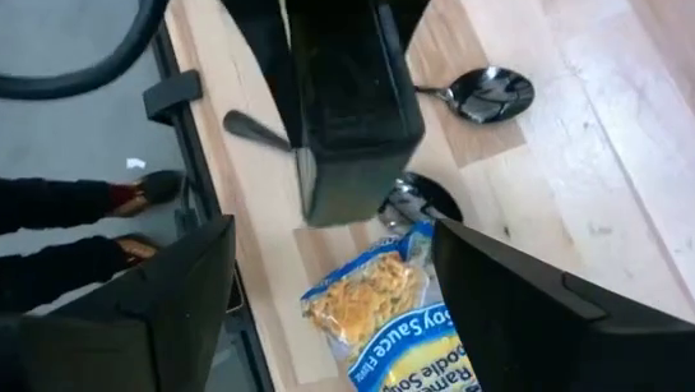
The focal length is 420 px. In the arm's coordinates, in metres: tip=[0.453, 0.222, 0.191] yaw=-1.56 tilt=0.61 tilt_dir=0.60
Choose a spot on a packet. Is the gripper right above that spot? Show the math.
Packet: pixel (375, 307)
Spot straight below the gripper: (410, 225)
Offset right in the picture ≈ -0.021 m
Offset up in the picture ≈ -0.049 m
Picture right, in the arm's axes = (cos(yaw), sin(yaw)) = (cos(-1.56), sin(-1.56)) = (0.011, -1.000)
Picture up, in the arm's axes = (-sin(yaw), cos(yaw)) = (1.000, 0.011)
Move = offset right · picture right + offset up · picture up = -0.021 · (0.011, -1.000) + (-0.049) · (1.000, 0.011) = (-0.049, 0.020) m
New position = tip + move = (0.453, 0.222) + (-0.049, 0.020) = (0.404, 0.242) m
Distance to move = √((-0.049)² + 0.020²) = 0.053 m
Lined up (within 0.02 m)? 0.053 ≥ 0.02, so no
